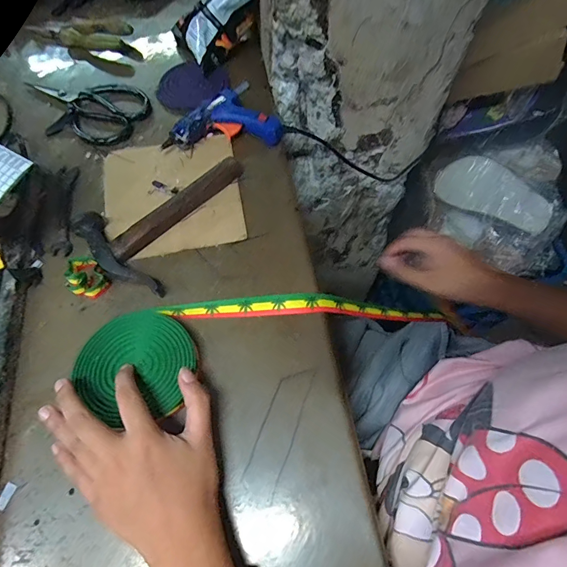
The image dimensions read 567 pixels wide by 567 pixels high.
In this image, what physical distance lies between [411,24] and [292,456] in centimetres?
42.3

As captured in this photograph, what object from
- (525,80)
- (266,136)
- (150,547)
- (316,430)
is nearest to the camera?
(150,547)

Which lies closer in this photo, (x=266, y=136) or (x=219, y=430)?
(x=219, y=430)

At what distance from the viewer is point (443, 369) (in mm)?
410

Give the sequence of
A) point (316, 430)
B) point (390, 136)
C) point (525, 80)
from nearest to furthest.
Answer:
point (316, 430)
point (390, 136)
point (525, 80)

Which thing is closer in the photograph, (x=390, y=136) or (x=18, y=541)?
(x=18, y=541)

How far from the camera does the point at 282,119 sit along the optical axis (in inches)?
21.50

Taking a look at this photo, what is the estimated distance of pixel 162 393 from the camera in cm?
32.5

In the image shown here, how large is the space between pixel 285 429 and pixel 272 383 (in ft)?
0.134

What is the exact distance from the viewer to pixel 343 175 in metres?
0.563

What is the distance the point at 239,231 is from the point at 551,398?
0.309 metres

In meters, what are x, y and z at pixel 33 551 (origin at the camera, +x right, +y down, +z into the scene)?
(-0.194, 0.208, 0.297)

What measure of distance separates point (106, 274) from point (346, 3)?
34.4cm

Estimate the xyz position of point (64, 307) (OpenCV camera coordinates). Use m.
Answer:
(-0.220, 0.024, 0.385)

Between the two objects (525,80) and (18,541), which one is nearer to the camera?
(18,541)

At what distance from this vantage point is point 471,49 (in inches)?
21.72

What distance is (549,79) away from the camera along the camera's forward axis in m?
0.605

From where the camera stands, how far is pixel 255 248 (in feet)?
1.342

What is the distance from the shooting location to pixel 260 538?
29.5 cm

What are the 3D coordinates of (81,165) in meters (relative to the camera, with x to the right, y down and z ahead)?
(-0.247, -0.144, 0.469)

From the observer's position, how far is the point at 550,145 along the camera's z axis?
2.319 ft

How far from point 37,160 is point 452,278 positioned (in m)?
0.509

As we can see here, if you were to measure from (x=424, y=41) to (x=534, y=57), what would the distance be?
0.298 metres
